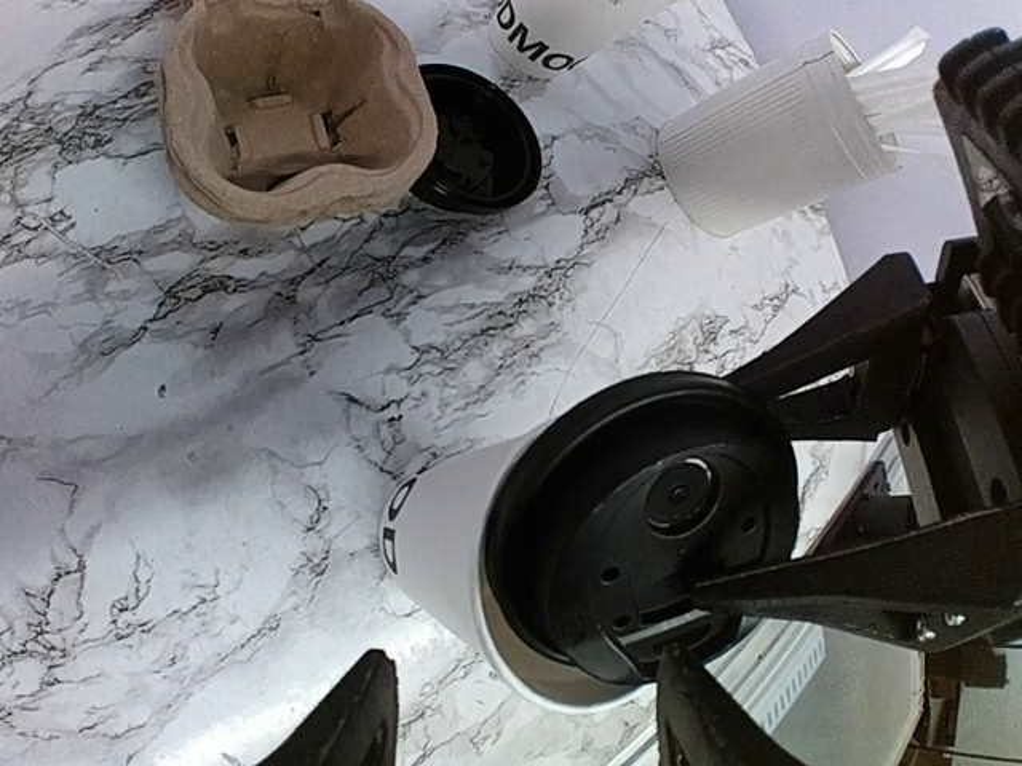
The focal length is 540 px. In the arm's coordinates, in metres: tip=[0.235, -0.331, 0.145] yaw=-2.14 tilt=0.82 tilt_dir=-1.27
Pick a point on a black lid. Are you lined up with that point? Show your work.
Black lid: pixel (484, 171)
Spot straight below the gripper: (335, 571)
Gap right in the picture ~ 0.067 m
Gap up in the picture ~ 0.196 m
Picture right, in the arm's axes = (cos(yaw), sin(yaw)) = (cos(-2.14), sin(-2.14)) = (-0.539, -0.842)
Picture up, in the arm's axes = (-sin(yaw), cos(yaw)) = (0.842, -0.539)
Move = gap right * picture right + gap up * picture up = 0.067 * (-0.539, -0.842) + 0.196 * (0.842, -0.539) = (0.129, -0.162) m
Goal = tip + move = (0.235, -0.331) + (0.129, -0.162) = (0.364, -0.493) m
Distance to move = sqrt(0.129**2 + (-0.162)**2) = 0.207 m
Lined up (within 0.02 m)? 0.207 >= 0.02, so no
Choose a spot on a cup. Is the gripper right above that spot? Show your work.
Cup: pixel (783, 139)
Spot straight below the gripper: (335, 571)
Gap right in the picture ~ 0.229 m
Gap up in the picture ~ 0.240 m
Picture right, in the arm's axes = (cos(yaw), sin(yaw)) = (cos(-2.14), sin(-2.14)) = (-0.539, -0.842)
Picture up, in the arm's axes = (-sin(yaw), cos(yaw)) = (0.842, -0.539)
Move = gap right * picture right + gap up * picture up = 0.229 * (-0.539, -0.842) + 0.240 * (0.842, -0.539) = (0.079, -0.322) m
Goal = tip + move = (0.235, -0.331) + (0.079, -0.322) = (0.314, -0.653) m
Distance to move = sqrt(0.079**2 + (-0.322)**2) = 0.332 m
Lined up (within 0.02 m)? 0.332 >= 0.02, so no
